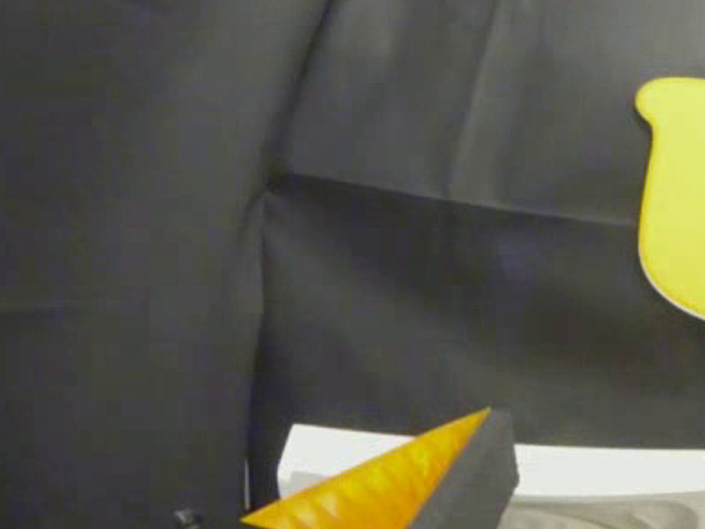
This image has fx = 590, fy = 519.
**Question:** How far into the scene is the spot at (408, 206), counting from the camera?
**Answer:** Around 808 mm

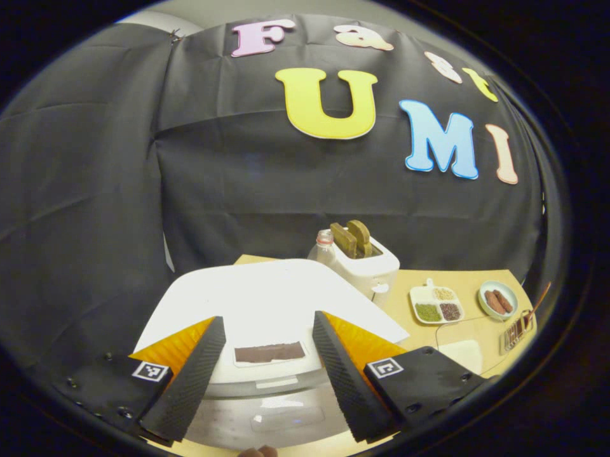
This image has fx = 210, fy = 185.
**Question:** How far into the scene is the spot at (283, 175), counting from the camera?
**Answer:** Around 656 mm

